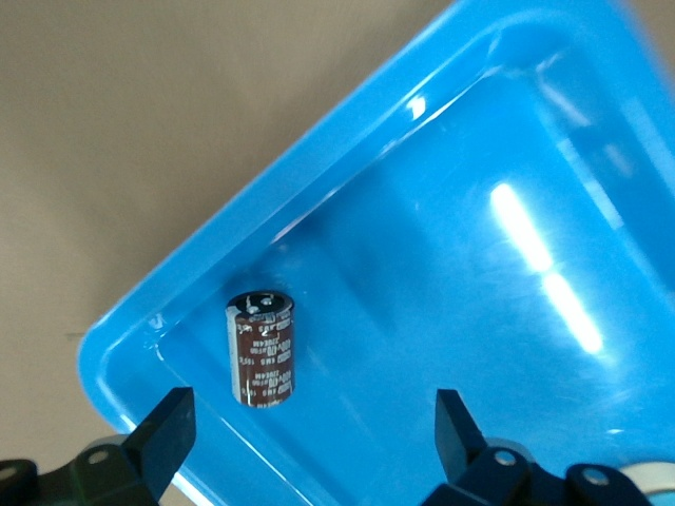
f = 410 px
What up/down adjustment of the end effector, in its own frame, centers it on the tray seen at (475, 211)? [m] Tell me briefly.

It's 0.081 m up in the gripper's frame.

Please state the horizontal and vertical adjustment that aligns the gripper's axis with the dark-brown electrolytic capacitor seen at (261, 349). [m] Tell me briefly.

It's 0.024 m to the left and 0.022 m up.

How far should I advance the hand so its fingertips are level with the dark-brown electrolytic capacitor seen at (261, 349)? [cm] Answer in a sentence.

The fingertips would draw even with the dark-brown electrolytic capacitor seen at (261, 349) after a forward move of 1.2 cm.

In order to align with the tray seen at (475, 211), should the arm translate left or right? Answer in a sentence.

In this image, the tray seen at (475, 211) sits on the gripper's right.

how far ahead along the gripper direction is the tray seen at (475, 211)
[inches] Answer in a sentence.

The forward offset of the tray seen at (475, 211) from the gripper's fingertips along the approach axis is 0.6 in.

